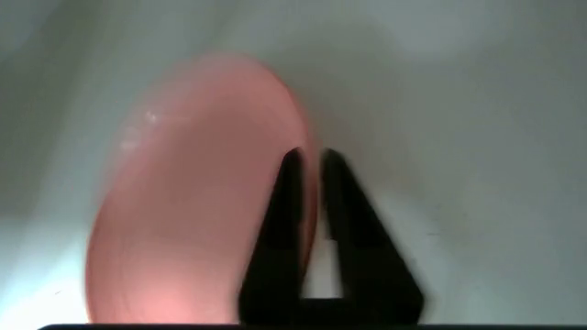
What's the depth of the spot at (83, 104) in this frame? around 250 mm
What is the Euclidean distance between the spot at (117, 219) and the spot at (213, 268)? around 76 mm
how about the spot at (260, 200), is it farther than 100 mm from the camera yes
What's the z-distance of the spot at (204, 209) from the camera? around 161 mm
